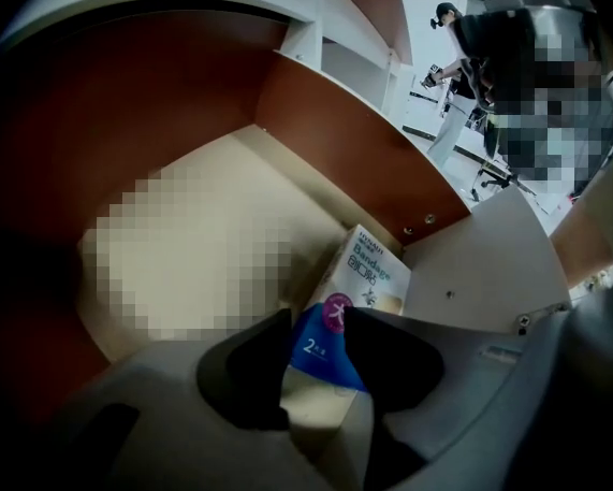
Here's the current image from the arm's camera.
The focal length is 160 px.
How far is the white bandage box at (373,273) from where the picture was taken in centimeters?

14.8 cm.

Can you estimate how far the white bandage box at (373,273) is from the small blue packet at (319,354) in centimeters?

8.6 cm or so.

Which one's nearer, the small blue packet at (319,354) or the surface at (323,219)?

That would be the small blue packet at (319,354).

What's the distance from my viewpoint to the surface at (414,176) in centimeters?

It's 13.7 cm away.

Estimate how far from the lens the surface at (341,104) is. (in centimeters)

That's 12.2 cm.

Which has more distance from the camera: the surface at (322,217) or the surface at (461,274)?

The surface at (322,217).

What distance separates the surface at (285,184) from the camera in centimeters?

Estimated at 17.1 cm.

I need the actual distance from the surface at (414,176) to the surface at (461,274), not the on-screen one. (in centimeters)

I get 10.5 cm.

